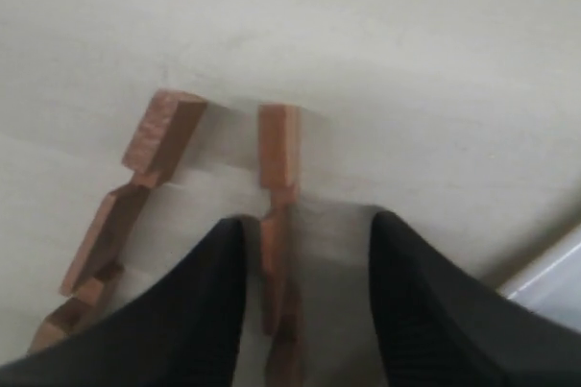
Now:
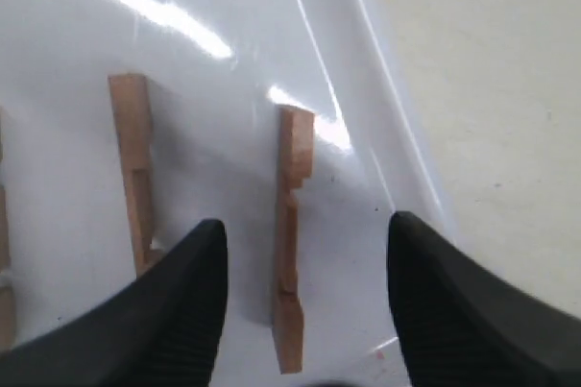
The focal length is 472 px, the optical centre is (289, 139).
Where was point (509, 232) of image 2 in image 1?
out of view
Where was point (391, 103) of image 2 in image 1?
out of view
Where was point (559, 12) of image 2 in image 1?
out of view
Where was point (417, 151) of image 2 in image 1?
out of view
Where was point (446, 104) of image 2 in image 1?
out of view
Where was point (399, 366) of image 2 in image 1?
out of view
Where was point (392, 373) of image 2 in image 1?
out of view
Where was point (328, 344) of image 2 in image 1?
out of view
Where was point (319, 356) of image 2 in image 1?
out of view
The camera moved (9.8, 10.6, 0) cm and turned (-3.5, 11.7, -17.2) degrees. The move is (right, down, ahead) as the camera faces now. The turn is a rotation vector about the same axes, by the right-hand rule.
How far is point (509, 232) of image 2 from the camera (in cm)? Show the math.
In image 1: out of view, so can't triangulate
Estimated depth ≈ 16.4 cm
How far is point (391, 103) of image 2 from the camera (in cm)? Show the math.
In image 1: out of view, so can't triangulate
Estimated depth ≈ 15.0 cm
